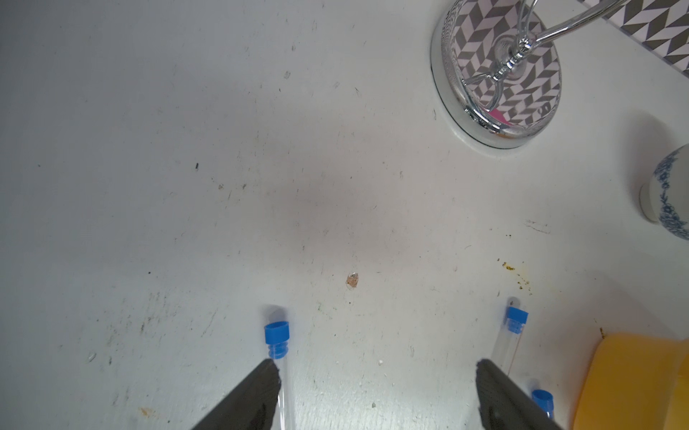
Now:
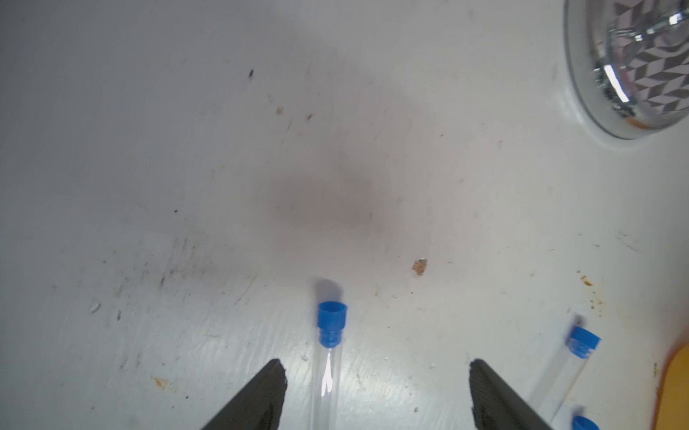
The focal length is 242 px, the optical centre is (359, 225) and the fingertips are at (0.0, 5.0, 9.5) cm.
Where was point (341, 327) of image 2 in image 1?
[285, 339]
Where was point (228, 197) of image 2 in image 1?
[187, 255]
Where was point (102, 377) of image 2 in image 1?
[99, 414]
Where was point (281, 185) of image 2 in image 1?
[227, 238]
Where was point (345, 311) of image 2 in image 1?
[287, 326]
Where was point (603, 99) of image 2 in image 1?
[480, 127]
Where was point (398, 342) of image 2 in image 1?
[345, 346]
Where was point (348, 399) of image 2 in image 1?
[308, 403]
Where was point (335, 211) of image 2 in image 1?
[273, 249]
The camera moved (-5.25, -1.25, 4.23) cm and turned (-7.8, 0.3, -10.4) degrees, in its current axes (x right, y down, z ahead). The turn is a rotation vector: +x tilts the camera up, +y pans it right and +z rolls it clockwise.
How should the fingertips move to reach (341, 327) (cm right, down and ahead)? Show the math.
In image 1: (285, 339)
Lens distortion: small
With the camera's turn undone = (285, 339) rotated by (7.8, -0.3, 10.4) degrees = (272, 287)
Disparity in x = 272 - 341 = -69 px
Pixels from centre = 272 - 359 = -87 px
Depth = (focal length · move right - pixels from centre · move ahead) / disparity = (242 · (-5.25) - (-87) · 4.23) / (-69) = (-1270.5 - (-368.01)) / (-69) = -902.49 / (-69) = 13.1 cm
Right of the camera ≈ -1.0 cm
Down from the camera ≈ 5.2 cm
From the fingertips = (right, down, depth) - fingertips = (-1.0, 5.2, 13.1) - (0.0, 5.0, 9.5) = (-1.0, 0.2, 3.6) cm
If I closed now, would that point be between the fingertips? no
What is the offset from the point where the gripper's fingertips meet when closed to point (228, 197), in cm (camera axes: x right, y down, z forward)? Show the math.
In image 1: (187, 255)
Lens distortion: small
With the camera's turn undone = (187, 255) rotated by (7.8, -0.3, 10.4) degrees = (185, 190)
Disparity in x = 185 - 228 = -43 px
Pixels from centre = 185 - 359 = -174 px
Depth = (focal length · move right - pixels from centre · move ahead) / disparity = (242 · (-5.25) - (-174) · 4.23) / (-43) = (-1270.5 - (-736.02)) / (-43) = -534.48 / (-43) = 12.4 cm
Right of the camera ≈ -6.8 cm
Down from the camera ≈ -1.3 cm
From the fingertips = (right, down, depth) - fingertips = (-6.8, -1.3, 12.4) - (0.0, 5.0, 9.5) = (-6.8, -6.3, 2.9) cm
If I closed now, would that point be between the fingertips? no
